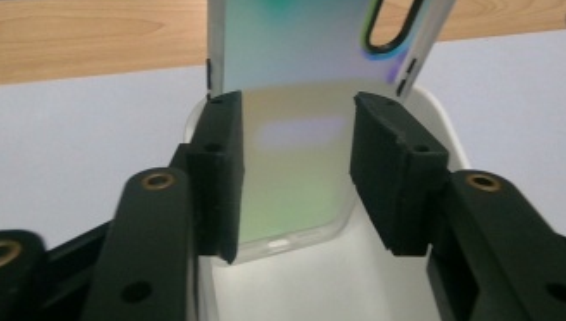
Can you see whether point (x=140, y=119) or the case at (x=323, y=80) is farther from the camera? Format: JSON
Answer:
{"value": "point (x=140, y=119)"}
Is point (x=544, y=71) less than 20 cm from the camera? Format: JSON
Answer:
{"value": false}
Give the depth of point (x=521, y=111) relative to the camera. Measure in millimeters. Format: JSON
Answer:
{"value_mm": 278}
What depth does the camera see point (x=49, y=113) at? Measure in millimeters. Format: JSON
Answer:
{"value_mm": 220}
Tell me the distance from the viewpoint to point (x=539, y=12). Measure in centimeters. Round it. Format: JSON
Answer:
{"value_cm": 37}
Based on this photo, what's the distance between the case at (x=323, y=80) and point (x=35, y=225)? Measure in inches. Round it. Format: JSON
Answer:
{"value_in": 7}
